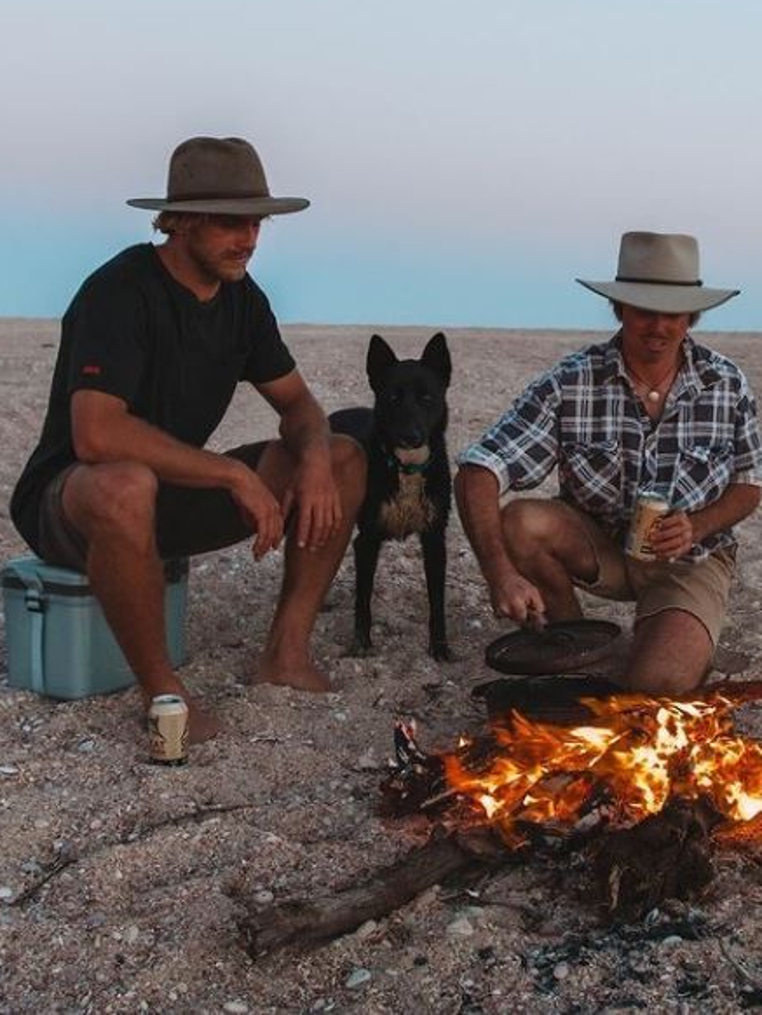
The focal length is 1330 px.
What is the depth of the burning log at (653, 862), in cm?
306.2
